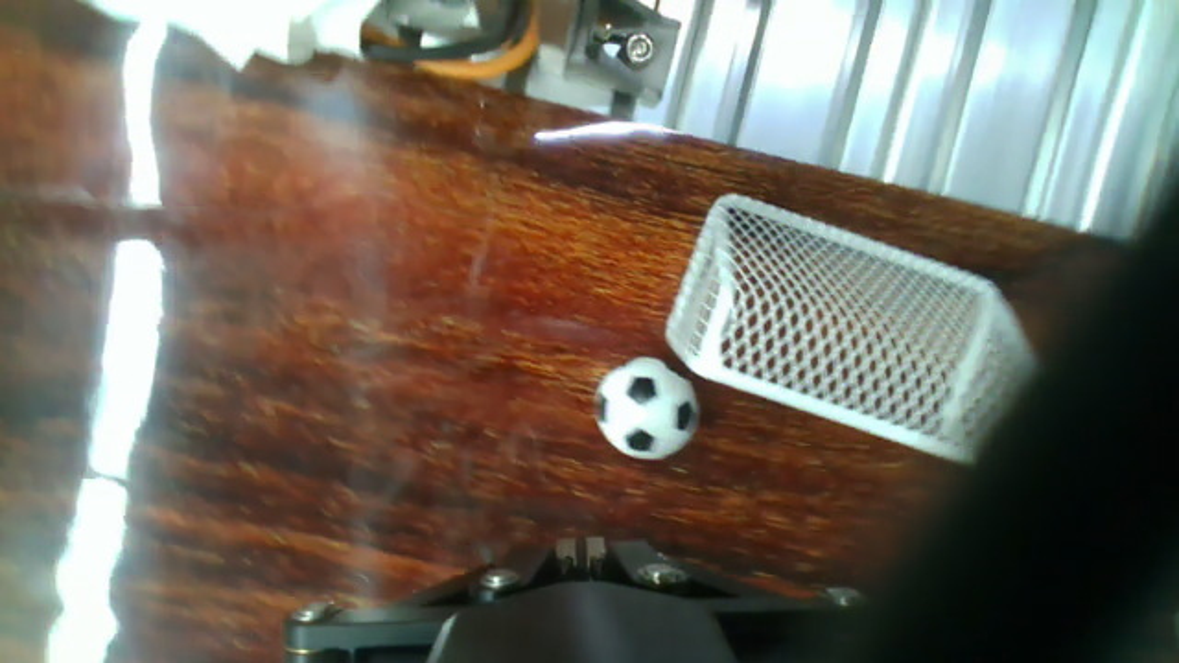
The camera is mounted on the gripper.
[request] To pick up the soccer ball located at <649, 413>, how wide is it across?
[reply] 3.5 cm.
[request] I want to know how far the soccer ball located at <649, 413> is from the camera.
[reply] 27.9 cm.
